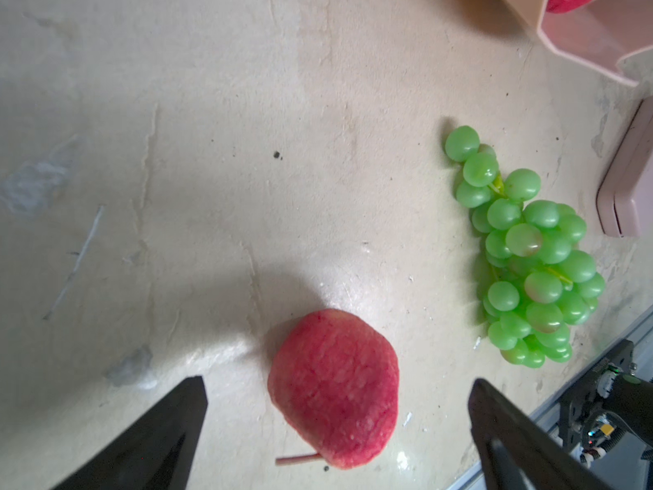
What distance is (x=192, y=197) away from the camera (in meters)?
0.113

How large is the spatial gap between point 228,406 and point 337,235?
92 millimetres

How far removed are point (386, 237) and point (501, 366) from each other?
0.179 meters

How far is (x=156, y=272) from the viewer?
111mm

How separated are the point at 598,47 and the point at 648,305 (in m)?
0.487

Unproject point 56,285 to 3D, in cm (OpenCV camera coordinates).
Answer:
(-9.2, 1.3, 9.8)

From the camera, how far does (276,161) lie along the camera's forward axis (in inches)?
4.95

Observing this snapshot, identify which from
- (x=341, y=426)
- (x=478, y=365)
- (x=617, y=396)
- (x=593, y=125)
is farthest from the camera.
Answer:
(x=617, y=396)

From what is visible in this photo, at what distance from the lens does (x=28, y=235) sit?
0.093 m

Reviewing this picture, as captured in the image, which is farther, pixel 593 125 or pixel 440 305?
pixel 593 125

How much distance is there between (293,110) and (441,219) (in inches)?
4.49

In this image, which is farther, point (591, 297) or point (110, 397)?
point (591, 297)

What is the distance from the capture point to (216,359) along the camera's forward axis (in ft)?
0.415

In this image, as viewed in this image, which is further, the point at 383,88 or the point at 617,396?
the point at 617,396

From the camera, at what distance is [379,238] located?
6.24 inches

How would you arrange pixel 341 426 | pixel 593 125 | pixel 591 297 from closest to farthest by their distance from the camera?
pixel 341 426
pixel 591 297
pixel 593 125

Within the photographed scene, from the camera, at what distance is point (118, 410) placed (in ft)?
0.368

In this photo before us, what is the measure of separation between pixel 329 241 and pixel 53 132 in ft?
0.357

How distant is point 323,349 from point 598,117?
35.9 cm

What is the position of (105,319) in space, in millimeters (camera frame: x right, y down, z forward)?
(-81, 26, 106)

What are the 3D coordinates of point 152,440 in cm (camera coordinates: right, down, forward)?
(-4.3, 4.6, 7.2)

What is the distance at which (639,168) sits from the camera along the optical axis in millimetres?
270

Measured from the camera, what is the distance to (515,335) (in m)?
0.180
